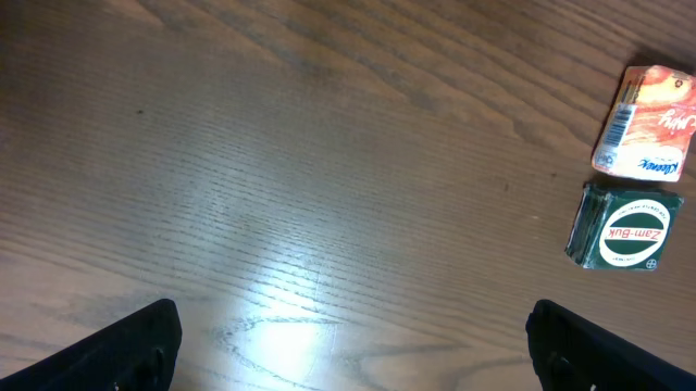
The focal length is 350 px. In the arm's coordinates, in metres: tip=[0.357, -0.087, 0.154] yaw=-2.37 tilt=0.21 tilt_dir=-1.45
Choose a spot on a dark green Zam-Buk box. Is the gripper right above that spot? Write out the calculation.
Dark green Zam-Buk box: at (624, 218)
Going straight down, the gripper lands at: (319, 177)
Gap right in the image ≈ 0.222 m
Gap up in the image ≈ -0.027 m
Image right, in the arm's axes = (cos(yaw), sin(yaw)) = (cos(-2.37), sin(-2.37)) = (-0.717, -0.697)
Image up, in the arm's axes = (-sin(yaw), cos(yaw)) = (0.697, -0.717)
Move = gap right · image right + gap up · image up = 0.222 · (-0.717, -0.697) + (-0.027) · (0.697, -0.717) = (-0.178, -0.135) m
New position = tip + move = (0.357, -0.087) + (-0.178, -0.135) = (0.179, -0.222) m
Length of the move = √((-0.178)² + (-0.135)²) = 0.223 m
Lined up (within 0.02 m)? 0.223 ≥ 0.02, so no
